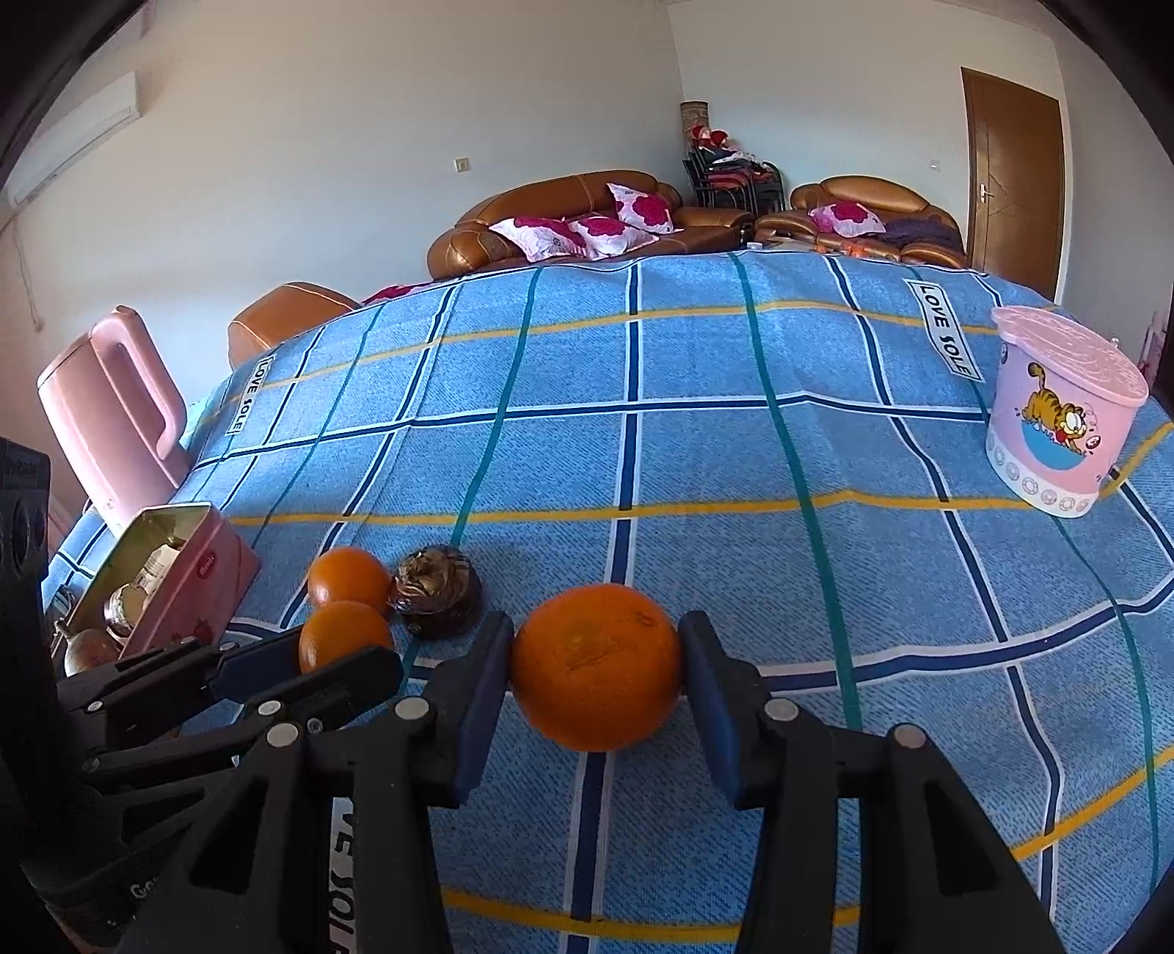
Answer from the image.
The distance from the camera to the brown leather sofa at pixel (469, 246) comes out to 1.996 m.
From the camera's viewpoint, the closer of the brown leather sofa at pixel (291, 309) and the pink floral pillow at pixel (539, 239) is the brown leather sofa.
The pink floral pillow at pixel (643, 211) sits 2.430 m from the camera.
